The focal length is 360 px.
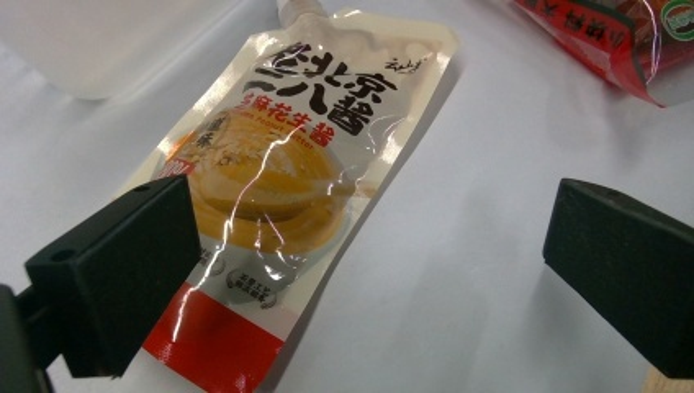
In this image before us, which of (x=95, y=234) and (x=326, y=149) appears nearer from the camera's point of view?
(x=95, y=234)

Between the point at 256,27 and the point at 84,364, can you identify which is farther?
the point at 256,27

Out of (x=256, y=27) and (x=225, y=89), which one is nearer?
(x=225, y=89)

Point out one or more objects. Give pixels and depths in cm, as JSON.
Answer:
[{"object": "yellow-and-white sauce pouch", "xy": [287, 164], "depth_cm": 12.8}]

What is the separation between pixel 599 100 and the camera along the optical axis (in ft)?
0.47

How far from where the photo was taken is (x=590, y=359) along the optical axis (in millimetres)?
103

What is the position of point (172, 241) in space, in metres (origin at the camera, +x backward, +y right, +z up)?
(-0.079, -0.039, -0.010)

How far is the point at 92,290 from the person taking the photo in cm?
5.8

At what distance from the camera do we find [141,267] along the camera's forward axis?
7.0 centimetres

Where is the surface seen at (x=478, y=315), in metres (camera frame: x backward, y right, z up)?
(-0.112, 0.042, -0.038)

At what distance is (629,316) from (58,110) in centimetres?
24.1

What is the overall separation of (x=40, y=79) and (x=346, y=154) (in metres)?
0.18

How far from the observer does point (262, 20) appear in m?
0.19

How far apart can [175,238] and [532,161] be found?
12.5 centimetres

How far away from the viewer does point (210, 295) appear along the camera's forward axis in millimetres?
110

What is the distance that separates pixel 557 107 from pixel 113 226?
15.9 cm

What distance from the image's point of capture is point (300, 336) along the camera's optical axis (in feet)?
0.38

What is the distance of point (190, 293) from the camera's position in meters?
0.11
